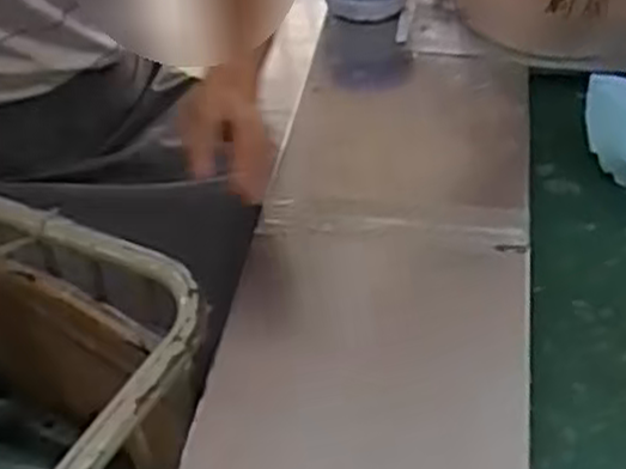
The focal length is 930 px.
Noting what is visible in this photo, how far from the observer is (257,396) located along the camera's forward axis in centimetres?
73.5

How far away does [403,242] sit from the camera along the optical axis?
82.8 cm

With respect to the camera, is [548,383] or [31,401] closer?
[548,383]

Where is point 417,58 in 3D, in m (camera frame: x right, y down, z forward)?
(0.116, -0.196, 1.030)

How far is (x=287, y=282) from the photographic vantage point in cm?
81.7

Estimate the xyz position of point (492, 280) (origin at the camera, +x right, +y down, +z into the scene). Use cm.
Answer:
(15.2, 3.9, 77.9)

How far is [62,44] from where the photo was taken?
1.003m

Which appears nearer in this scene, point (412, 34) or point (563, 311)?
point (563, 311)

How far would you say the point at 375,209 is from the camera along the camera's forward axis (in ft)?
2.804

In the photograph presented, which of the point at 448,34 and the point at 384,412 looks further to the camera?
the point at 448,34

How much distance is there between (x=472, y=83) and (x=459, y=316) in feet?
0.904

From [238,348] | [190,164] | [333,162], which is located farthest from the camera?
[190,164]

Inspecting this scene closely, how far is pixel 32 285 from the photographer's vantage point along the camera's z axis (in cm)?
87.0

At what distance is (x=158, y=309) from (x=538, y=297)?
1.055 feet

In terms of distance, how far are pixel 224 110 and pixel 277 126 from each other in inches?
2.05

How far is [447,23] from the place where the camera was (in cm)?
107.0

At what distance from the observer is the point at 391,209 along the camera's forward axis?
2.777 ft

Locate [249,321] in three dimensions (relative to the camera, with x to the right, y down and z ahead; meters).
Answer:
(-0.053, 0.073, 0.795)

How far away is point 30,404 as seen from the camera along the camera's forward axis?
1.064m

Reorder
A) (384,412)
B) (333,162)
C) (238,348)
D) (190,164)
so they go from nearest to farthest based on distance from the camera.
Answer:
1. (384,412)
2. (238,348)
3. (333,162)
4. (190,164)

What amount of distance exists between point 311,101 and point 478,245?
271 mm

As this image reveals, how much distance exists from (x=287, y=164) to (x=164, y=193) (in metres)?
0.159

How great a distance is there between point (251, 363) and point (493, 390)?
0.199m
